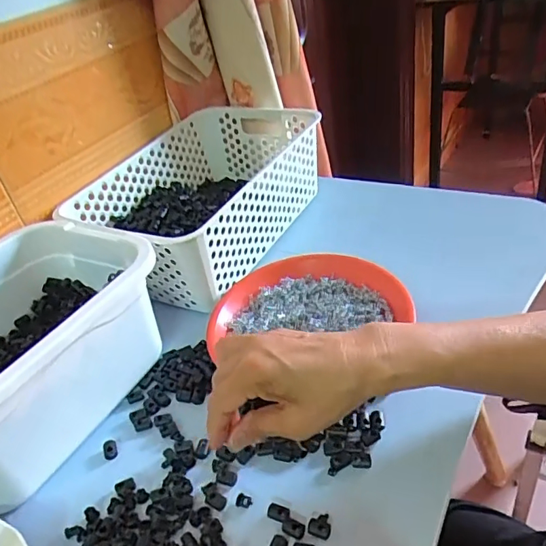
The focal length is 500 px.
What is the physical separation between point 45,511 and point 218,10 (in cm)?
58.8

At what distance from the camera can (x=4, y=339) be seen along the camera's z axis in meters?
0.510

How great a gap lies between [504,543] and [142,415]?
0.371 metres

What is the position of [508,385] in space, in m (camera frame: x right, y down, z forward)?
(0.165, 0.079, 0.352)

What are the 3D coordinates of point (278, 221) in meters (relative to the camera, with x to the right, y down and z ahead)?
(0.007, -0.064, 0.615)

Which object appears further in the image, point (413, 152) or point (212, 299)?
point (413, 152)

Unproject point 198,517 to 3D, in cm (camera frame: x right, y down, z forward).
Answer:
(-5.4, 17.7, 36.3)

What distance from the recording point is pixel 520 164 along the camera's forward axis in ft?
6.093

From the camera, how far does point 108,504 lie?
382mm

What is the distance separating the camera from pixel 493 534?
1.647 ft

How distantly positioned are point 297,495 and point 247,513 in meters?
0.038

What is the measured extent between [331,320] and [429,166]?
1628 millimetres

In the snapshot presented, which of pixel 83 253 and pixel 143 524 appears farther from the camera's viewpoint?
pixel 83 253

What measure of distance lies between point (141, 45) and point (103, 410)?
0.435 metres

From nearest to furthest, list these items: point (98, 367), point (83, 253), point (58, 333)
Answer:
point (58, 333), point (98, 367), point (83, 253)

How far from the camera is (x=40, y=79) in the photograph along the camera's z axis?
52.6cm

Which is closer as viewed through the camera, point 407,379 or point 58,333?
point 407,379

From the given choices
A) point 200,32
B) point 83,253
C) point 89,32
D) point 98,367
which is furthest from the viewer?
point 200,32

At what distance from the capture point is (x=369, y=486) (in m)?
0.365

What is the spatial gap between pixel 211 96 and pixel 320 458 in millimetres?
519

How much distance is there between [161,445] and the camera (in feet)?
1.376

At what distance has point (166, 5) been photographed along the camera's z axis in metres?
0.613

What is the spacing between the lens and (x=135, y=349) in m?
0.475
